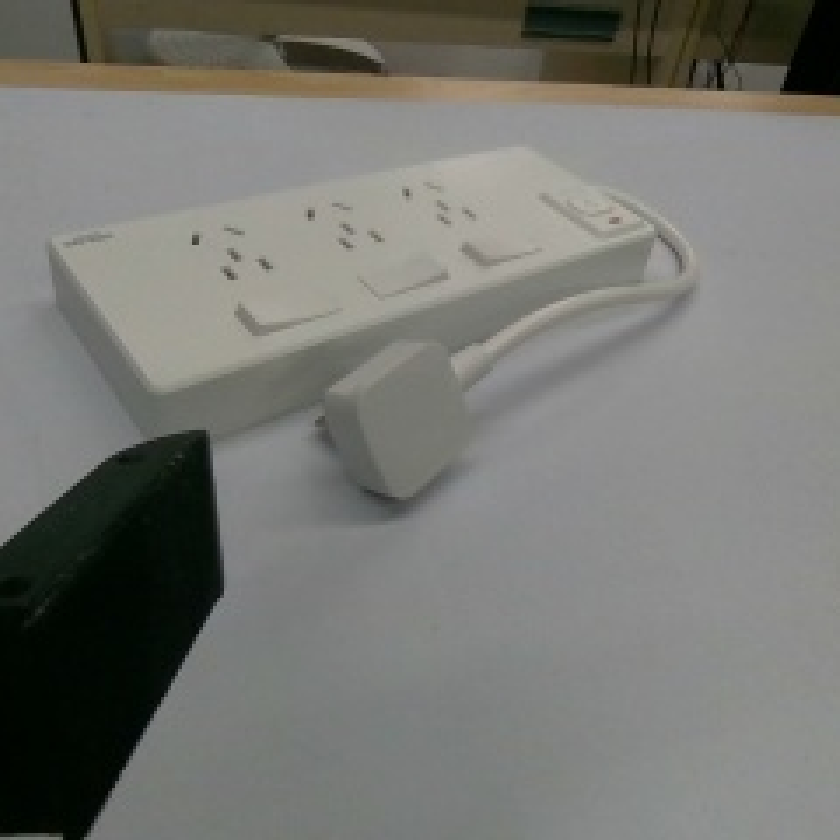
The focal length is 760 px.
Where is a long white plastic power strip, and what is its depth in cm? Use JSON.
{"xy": [229, 302], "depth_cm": 23.3}
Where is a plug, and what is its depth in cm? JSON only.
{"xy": [397, 407], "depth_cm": 20.3}
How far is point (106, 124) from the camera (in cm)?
36.0
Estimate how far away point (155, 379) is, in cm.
20.6
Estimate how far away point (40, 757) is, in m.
0.064
